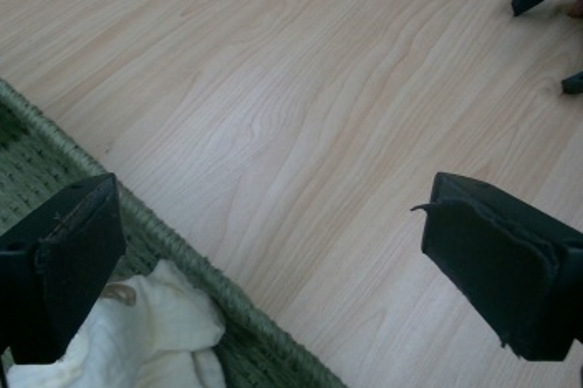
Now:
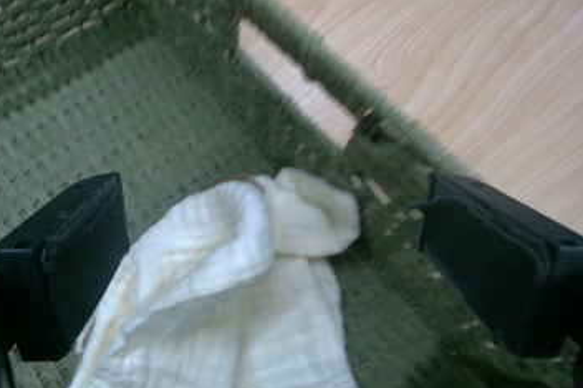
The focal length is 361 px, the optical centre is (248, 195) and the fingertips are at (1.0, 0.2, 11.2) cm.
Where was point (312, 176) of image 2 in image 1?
[179, 270]
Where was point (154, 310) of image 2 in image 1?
out of view
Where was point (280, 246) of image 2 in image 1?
[162, 343]
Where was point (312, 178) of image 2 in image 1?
[179, 271]
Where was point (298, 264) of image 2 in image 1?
[182, 359]
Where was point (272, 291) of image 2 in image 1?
out of view
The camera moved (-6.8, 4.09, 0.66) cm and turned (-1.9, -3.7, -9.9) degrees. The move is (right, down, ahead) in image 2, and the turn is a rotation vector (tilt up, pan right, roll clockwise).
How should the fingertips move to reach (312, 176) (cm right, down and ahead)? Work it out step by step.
In image 1: (179, 270)
Lens distortion: small
Without the rotation = (179, 270) rotated by (1.9, 3.7, 9.9) degrees = (193, 246)
Disparity in x = 193 - 312 = -119 px
Pixels from centre = 193 - 248 = -55 px
Depth = (focal length * move right - pixels from centre * move ahead) / disparity = (361 * (-6.8) - (-55) * 0.66) / (-119) = (-2454.8 - (-36.3)) / (-119) = -2418.5 / (-119) = 20.3 cm
Right of the camera = (x - centre x) * depth / focal length = (312 - 248) * 20.3 / 361 = 3.6 cm
Down from the camera = (y - centre y) * depth / focal length = (176 - 195) * 20.3 / 361 = -1.1 cm
From the fingertips = (right, down, depth) - fingertips = (3.6, -1.1, 20.3) - (1.0, 0.2, 11.2) = (2.6, -1.3, 9.1) cm
If I closed now, would that point be between the fingertips? no
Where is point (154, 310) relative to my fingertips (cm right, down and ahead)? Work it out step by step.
In image 1: out of view, so can't triangulate
Estimated depth ≈ 15.7 cm
Right of the camera = (x - centre x) * depth / focal length = (154 - 248) * 15.7 / 361 = -4.1 cm
Down from the camera = (y - centre y) * depth / focal length = (310 - 195) * 15.7 / 361 = 5.0 cm
From the fingertips = (right, down, depth) - fingertips = (-4.1, 5.0, 15.7) - (1.0, 0.2, 11.2) = (-5.1, 4.8, 4.5) cm
If I closed now, would that point be between the fingertips? no
